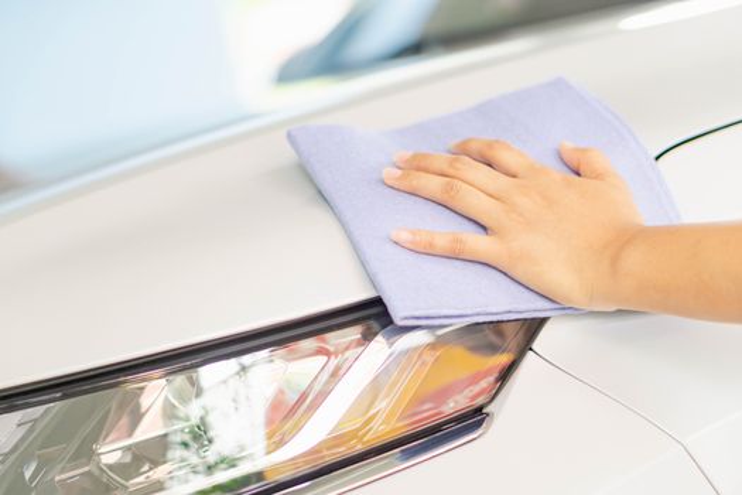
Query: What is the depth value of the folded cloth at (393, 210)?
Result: Around 76 centimeters
